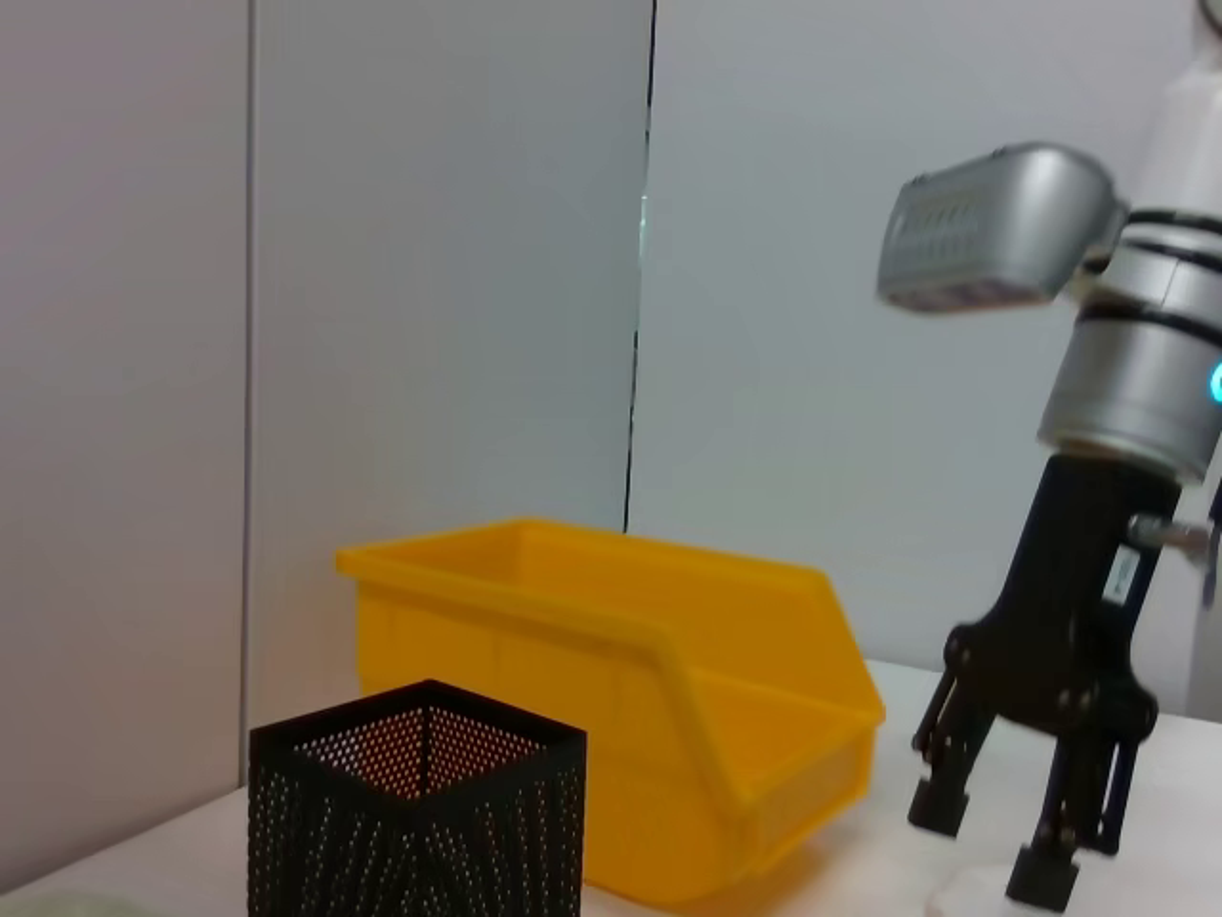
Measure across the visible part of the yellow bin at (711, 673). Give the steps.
Physical span ≈ 23.4 cm
Edge pixels: (358, 668), (869, 761)
Span in the image = √((869 - 358)² + (761 - 668)²) = 519 px
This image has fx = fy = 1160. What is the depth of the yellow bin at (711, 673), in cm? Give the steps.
Distance from the camera = focal length · physical span / span in the image = 1160 · 23.4 / 519 = 52.3 cm
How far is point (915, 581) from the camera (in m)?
0.831
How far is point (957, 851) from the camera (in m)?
0.539
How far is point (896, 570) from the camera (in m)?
0.836
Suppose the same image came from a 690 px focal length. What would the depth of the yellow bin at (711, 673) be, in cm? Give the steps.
Distance from the camera = focal length · physical span / span in the image = 690 · 23.4 / 519 = 31.1 cm
